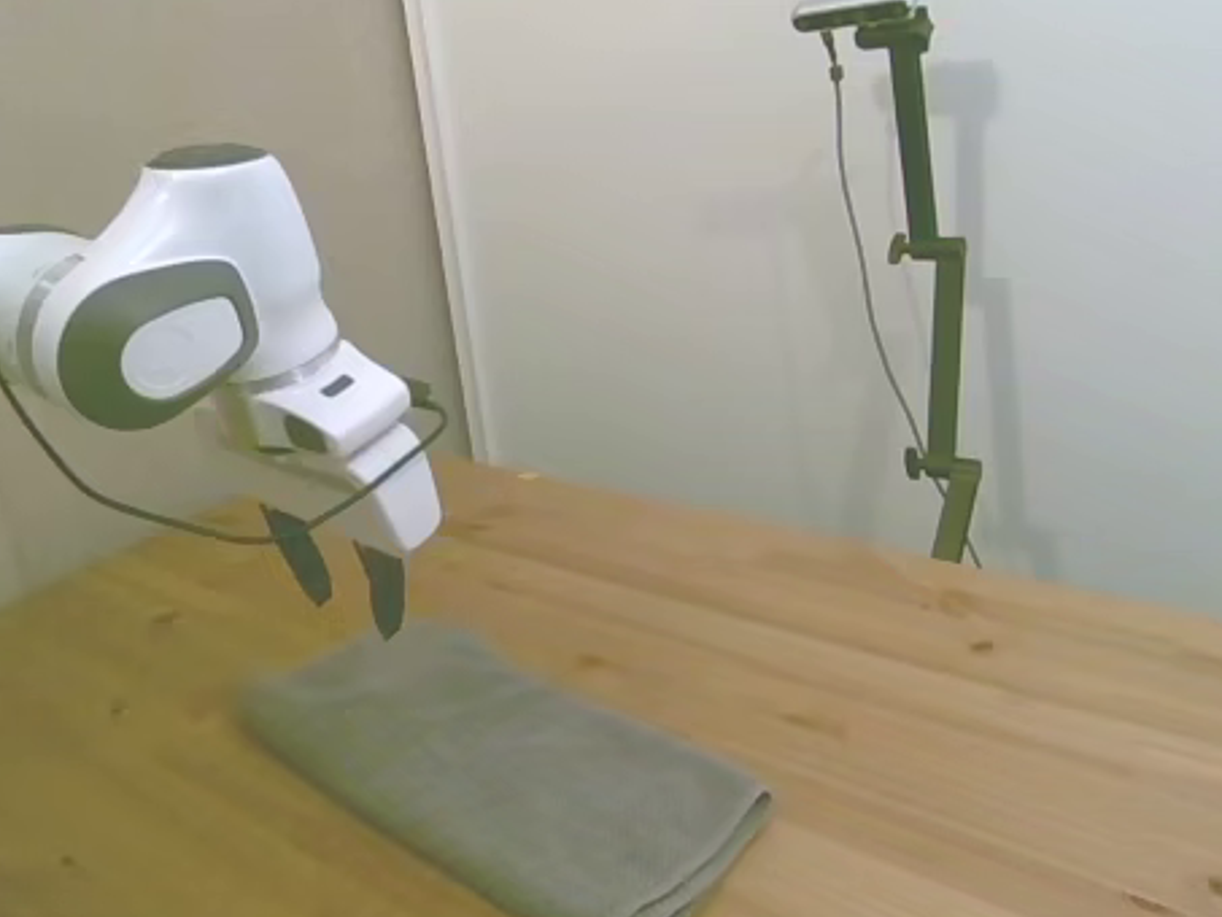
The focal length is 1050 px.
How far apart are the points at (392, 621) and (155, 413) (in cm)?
25.7
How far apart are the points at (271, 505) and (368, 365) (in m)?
0.159
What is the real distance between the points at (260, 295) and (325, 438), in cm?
9.1
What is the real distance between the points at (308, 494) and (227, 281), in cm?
17.9
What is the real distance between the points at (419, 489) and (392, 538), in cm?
3.4
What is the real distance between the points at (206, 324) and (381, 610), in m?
0.259
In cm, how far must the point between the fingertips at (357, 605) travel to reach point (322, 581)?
3.5
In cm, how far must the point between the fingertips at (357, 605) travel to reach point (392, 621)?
4.1
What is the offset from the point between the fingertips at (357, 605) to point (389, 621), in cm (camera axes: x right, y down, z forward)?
2.7, 0.2, -3.2
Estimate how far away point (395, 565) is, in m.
0.712
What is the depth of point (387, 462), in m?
0.629
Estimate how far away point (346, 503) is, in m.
0.663
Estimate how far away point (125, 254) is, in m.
0.556
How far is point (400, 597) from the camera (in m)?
0.729
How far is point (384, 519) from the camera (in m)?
0.638
